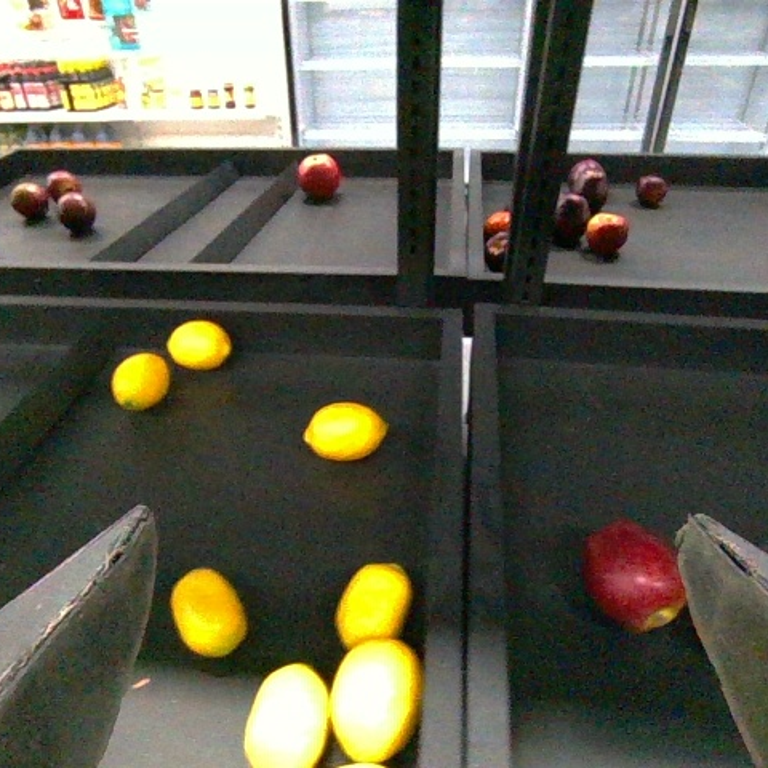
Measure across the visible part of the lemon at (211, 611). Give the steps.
Physical span: about 5.4 cm
Endpoints: (177, 623), (240, 602)
Span in pixels = sqrt((240 - 177)^2 + (623 - 602)^2) = 66 px
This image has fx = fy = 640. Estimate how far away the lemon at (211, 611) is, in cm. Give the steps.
Distance from the camera = focal length * physical span / span in pixels = 640 * 5.4 / 66 = 52.4 cm
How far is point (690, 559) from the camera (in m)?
0.098
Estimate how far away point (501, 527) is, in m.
0.541
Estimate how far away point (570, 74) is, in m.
0.721
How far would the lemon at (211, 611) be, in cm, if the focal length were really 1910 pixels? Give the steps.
Distance from the camera = focal length * physical span / span in pixels = 1910 * 5.4 / 66 = 156.3 cm
